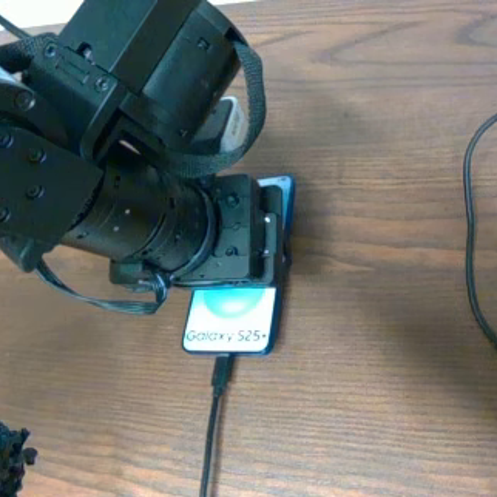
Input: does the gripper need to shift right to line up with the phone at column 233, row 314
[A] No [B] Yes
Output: A
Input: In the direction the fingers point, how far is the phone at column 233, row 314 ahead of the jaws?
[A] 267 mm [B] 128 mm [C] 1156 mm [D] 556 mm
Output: A
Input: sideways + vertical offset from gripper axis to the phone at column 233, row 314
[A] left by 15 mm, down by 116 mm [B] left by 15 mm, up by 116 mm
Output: A
